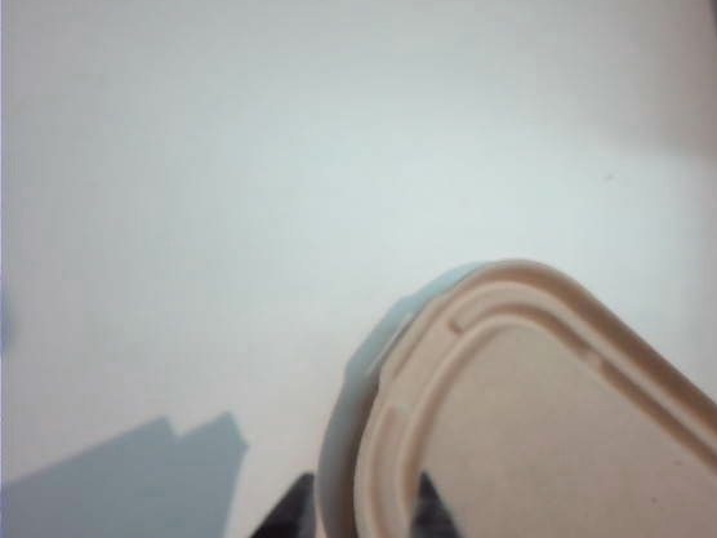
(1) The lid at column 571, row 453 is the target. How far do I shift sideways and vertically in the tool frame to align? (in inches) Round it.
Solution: Right: 2in, then down: 3in
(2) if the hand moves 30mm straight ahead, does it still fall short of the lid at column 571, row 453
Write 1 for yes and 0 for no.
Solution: 1
